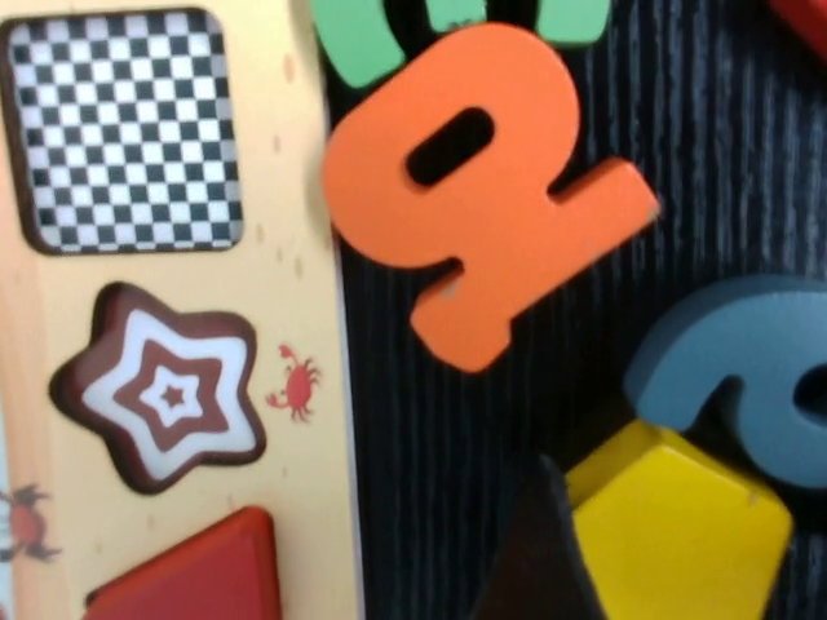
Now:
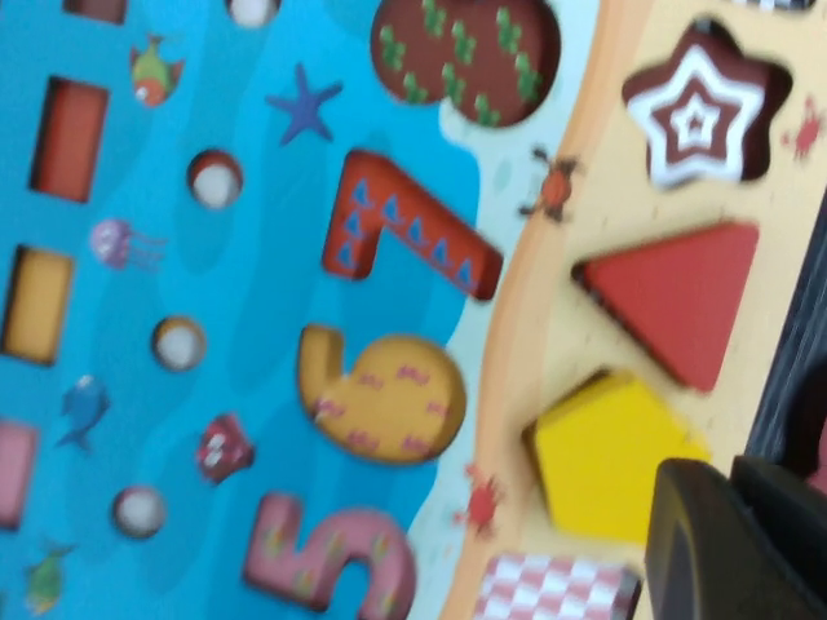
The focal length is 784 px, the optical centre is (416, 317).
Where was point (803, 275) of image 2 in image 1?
[362, 546]
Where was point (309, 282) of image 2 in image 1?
out of view
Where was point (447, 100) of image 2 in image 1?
out of view
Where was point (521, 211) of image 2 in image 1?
[2, 558]
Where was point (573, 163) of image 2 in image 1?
[31, 491]
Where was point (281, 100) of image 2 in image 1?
out of view
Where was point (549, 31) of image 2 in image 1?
out of view
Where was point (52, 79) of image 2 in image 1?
out of view
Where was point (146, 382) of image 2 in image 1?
out of view
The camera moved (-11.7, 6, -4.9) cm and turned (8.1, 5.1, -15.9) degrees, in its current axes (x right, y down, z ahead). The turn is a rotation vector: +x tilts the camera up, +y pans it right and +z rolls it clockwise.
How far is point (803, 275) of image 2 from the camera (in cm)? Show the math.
Same point in image 1: (362, 546)
Lens distortion: small
With the camera's turn undone = (362, 546) rotated by (-8.1, -5.1, 15.9) degrees = (206, 639)
Disparity in x = 206 - 803 = -597 px
Pixels from centre = 206 - 416 = -210 px
Depth = (focal length * move right - pixels from centre * move ahead) / disparity = (784 * (-11.7) - (-210) * (-4.9)) / (-597) = (-9172.8 - 1029) / (-597) = -10201.8 / (-597) = 17.1 cm
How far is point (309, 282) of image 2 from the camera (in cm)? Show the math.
Same point in image 1: out of view, so can't triangulate
Estimated depth ~ 17.5 cm
